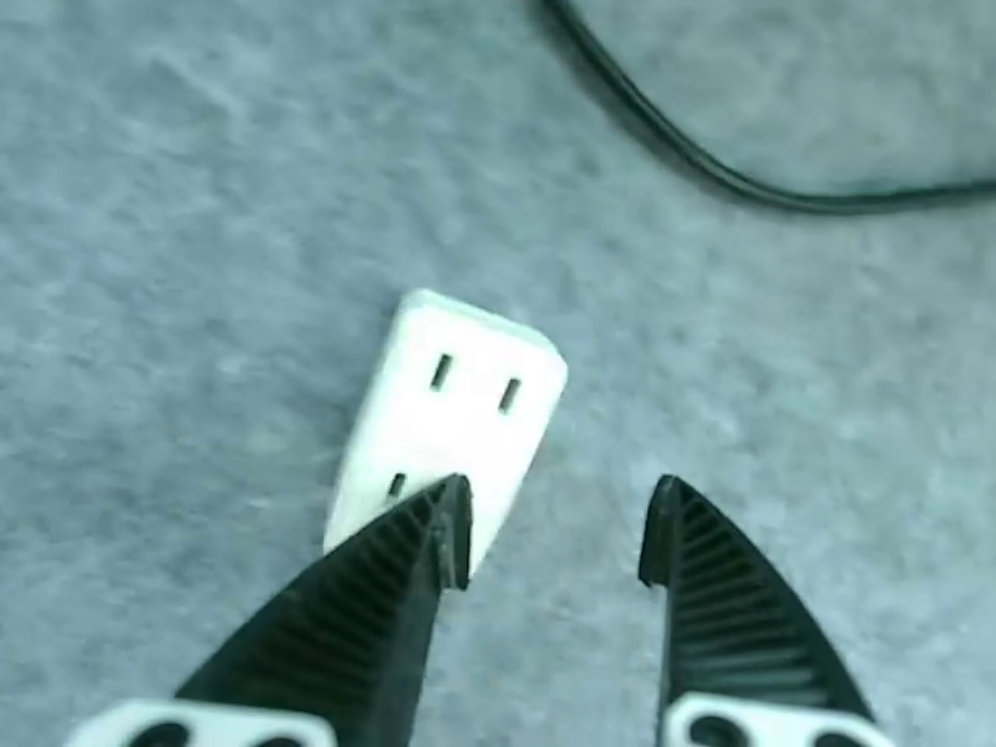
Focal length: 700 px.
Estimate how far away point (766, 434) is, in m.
0.14
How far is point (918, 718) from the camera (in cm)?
15.9
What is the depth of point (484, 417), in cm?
12.1
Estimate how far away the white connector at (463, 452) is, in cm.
12.5
